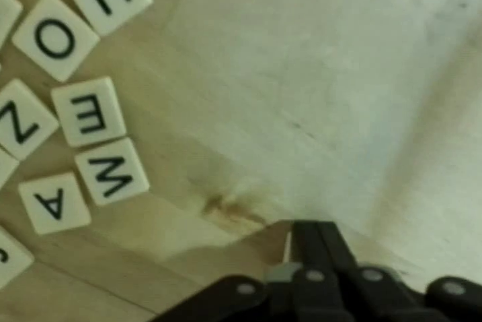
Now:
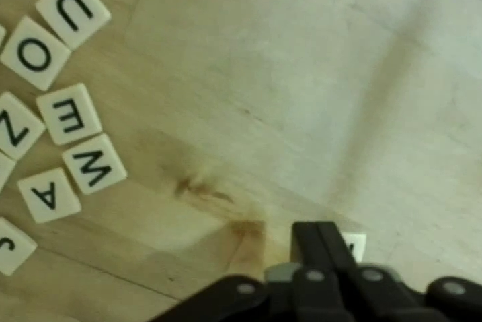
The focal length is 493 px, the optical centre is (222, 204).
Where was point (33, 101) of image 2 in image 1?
[48, 93]
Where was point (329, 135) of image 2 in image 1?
[388, 160]
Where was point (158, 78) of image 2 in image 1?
[198, 78]
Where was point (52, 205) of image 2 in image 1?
[58, 215]
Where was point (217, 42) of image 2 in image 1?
[273, 42]
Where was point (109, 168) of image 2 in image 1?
[130, 177]
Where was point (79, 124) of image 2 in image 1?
[100, 125]
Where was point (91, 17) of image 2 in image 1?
[129, 0]
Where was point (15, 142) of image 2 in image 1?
[20, 139]
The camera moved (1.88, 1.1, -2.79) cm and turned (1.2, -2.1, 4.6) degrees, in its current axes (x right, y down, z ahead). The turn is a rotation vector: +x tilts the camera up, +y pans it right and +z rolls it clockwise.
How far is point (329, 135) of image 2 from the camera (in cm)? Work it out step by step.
In image 1: (388, 160)
Lens distortion: small
Corrected for the turn = (388, 160) rotated by (-1.2, 2.1, -4.6) degrees = (404, 156)
Disparity in x = 404 - 329 = 75 px
Pixels from centre = 404 - 222 = 182 px
Depth = (focal length * move right - pixels from centre * move ahead) / disparity = (493 * 1.88 - 182 * (-2.79)) / 75 = (926.84 - (-507.78)) / 75 = 1434.62 / 75 = 19.1 cm
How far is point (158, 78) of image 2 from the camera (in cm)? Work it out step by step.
In image 1: (198, 78)
Lens distortion: small
Corrected for the turn = (198, 78) rotated by (-1.2, 2.1, -4.6) degrees = (207, 91)
Disparity in x = 207 - 158 = 49 px
Pixels from centre = 207 - 222 = -15 px
Depth = (focal length * move right - pixels from centre * move ahead) / disparity = (493 * 1.88 - (-15) * (-2.79)) / 49 = (926.84 - 41.85) / 49 = 884.99 / 49 = 18.1 cm
